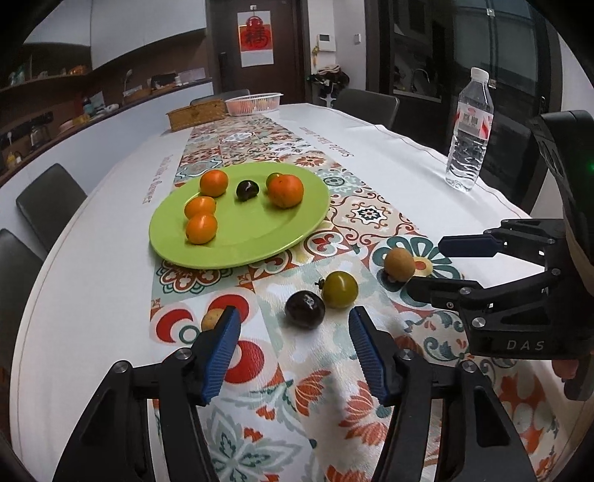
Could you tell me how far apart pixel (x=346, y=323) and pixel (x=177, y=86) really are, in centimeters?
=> Around 215.0 centimeters, point to point.
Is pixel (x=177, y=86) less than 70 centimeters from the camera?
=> No.
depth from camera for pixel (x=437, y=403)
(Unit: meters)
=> I'd say 0.106 meters.
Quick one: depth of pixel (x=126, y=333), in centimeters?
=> Somewhere near 15.3 centimeters.
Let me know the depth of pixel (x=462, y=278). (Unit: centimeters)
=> Roughly 18.0 centimeters.
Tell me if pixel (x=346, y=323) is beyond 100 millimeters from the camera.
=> Yes.
